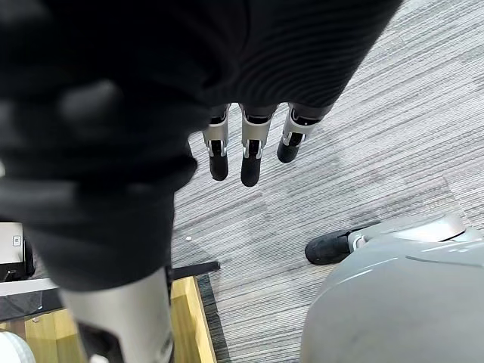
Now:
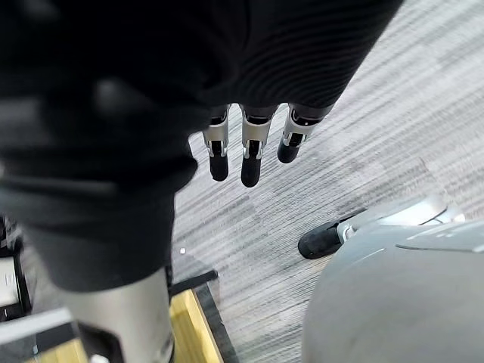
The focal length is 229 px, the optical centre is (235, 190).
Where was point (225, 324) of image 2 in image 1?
[221, 316]
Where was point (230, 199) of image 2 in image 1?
[242, 194]
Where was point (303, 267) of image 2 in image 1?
[307, 271]
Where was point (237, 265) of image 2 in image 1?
[241, 259]
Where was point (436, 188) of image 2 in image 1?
[456, 211]
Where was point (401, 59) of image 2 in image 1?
[438, 75]
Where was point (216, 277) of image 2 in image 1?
[218, 269]
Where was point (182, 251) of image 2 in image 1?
[188, 238]
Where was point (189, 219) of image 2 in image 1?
[199, 208]
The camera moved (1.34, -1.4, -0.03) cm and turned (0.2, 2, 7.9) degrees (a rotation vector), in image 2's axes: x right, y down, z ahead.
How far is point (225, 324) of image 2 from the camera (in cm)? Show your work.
Same point in image 1: (221, 316)
Lens distortion: small
Corrected for the turn = (221, 316) rotated by (-0.2, -2, -7.9) degrees = (231, 319)
Shift in x = 231 - 225 = 6 px, too small to triangulate
Depth by eye: about 60.3 cm
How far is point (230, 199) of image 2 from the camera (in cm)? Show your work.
Same point in image 1: (242, 194)
Lens distortion: small
Corrected for the turn = (242, 194) rotated by (-0.2, -2, -7.9) degrees = (235, 194)
Shift in x = 235 - 230 = 5 px, too small to triangulate
Depth by eye: about 64.2 cm
